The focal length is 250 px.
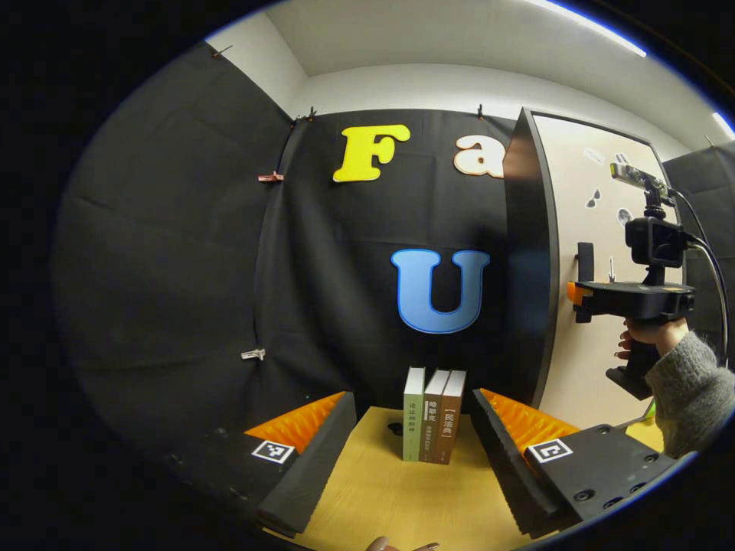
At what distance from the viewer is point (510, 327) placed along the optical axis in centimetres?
55.4

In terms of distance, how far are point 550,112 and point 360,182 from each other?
2.171 ft

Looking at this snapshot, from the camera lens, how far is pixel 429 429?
44.1 centimetres

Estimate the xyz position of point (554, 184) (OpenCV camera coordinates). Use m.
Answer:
(0.328, -0.195, 0.317)

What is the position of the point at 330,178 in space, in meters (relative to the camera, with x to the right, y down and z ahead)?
(-0.148, -0.397, 0.827)

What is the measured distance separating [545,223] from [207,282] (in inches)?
30.23

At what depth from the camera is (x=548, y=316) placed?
1.047 ft

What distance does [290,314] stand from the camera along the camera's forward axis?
801 mm

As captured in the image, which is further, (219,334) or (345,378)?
(345,378)

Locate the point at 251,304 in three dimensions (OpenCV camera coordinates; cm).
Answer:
(-37.4, 10.2, 71.7)

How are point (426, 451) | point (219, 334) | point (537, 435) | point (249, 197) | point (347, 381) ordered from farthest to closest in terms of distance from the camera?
point (347, 381) > point (249, 197) > point (219, 334) > point (426, 451) > point (537, 435)

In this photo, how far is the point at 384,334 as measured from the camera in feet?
2.621

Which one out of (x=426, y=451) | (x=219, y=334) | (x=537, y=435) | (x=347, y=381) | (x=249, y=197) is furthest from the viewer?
(x=347, y=381)

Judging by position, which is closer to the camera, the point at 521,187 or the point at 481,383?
the point at 521,187

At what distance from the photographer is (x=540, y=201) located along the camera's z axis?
34.9 cm

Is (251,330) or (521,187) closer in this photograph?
(521,187)

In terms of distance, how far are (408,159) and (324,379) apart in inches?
38.22

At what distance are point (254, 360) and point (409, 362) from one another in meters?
0.524

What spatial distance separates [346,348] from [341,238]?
0.425 m

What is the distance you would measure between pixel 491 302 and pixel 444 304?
6.64 inches

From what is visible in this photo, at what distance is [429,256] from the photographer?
2.610 feet

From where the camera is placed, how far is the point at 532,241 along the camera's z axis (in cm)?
41.2

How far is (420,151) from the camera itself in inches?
32.15
